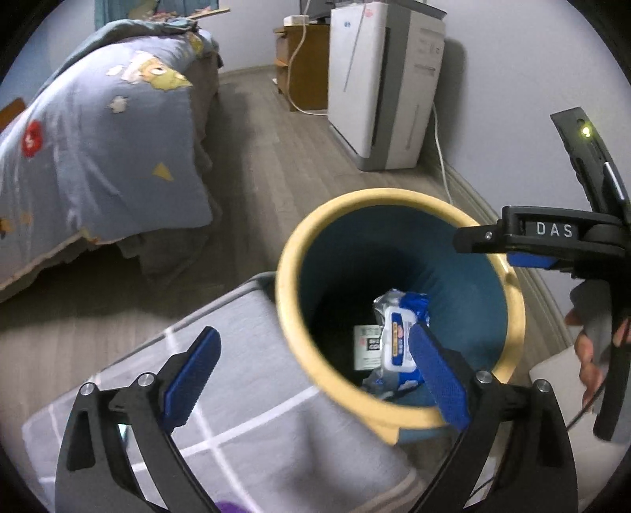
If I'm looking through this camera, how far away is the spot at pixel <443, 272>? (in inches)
About 12.3 in
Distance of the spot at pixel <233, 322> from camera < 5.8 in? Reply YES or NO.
NO
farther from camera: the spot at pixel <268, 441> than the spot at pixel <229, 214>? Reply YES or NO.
NO
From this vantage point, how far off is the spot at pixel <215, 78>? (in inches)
About 46.8 in
